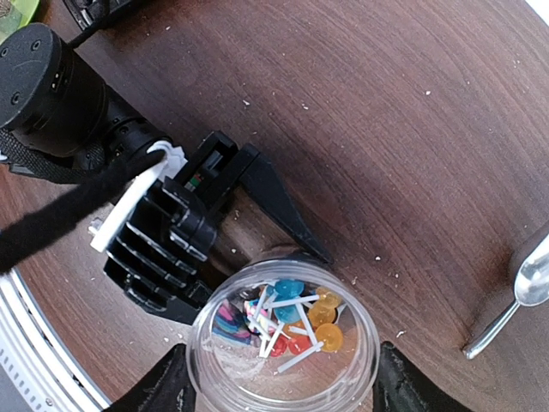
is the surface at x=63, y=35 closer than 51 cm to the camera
Yes
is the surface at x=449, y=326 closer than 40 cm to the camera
Yes
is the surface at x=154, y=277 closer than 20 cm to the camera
Yes
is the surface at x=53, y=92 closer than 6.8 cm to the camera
No
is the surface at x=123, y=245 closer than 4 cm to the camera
No
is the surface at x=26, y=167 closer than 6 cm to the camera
No
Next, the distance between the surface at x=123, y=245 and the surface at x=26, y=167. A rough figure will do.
My estimate is 11 cm.
